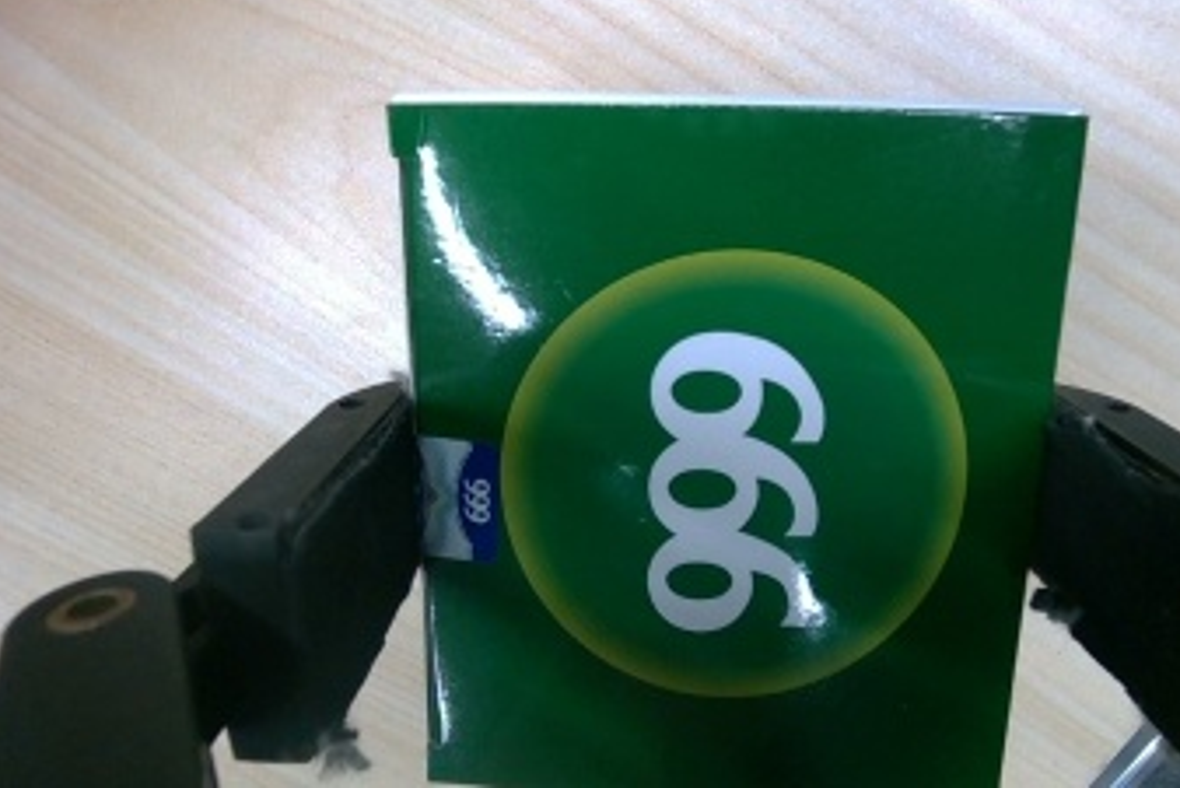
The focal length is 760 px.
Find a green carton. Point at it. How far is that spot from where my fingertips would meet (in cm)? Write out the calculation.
Where the fingertips would meet: pixel (710, 411), depth ≈ 11.2 cm
Green carton: pixel (737, 288), depth ≈ 7.8 cm
Ahead = object depth - fingertip depth = 7.8 - 11.2 = -3.4 cm
Right of the fingertips ≈ 0.0 cm
Down from the fingertips ≈ -1.5 cm
Total distance = sqrt(ahead^2 + right^2 + down^2) = sqrt((-3.4)^2 + 0.0^2 + (-1.5)^2) = 3.7 cm
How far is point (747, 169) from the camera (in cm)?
7.5
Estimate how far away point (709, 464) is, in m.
0.082
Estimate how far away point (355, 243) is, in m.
0.160
